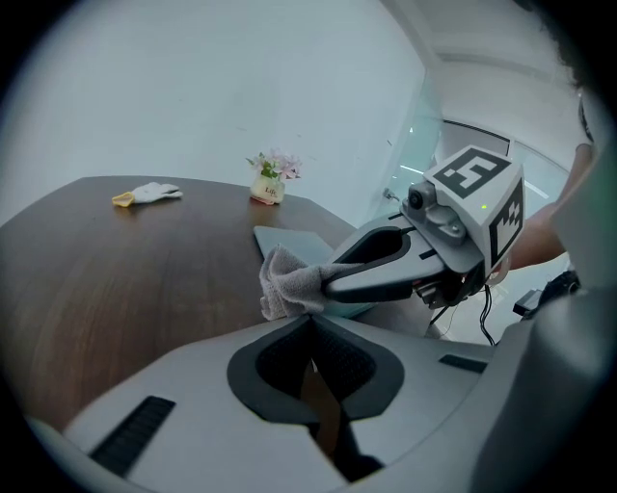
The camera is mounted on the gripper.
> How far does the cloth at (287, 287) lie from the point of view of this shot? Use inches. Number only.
4.2
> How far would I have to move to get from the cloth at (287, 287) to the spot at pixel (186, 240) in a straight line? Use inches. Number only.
8.2
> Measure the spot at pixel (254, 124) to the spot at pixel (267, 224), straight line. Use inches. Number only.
21.4
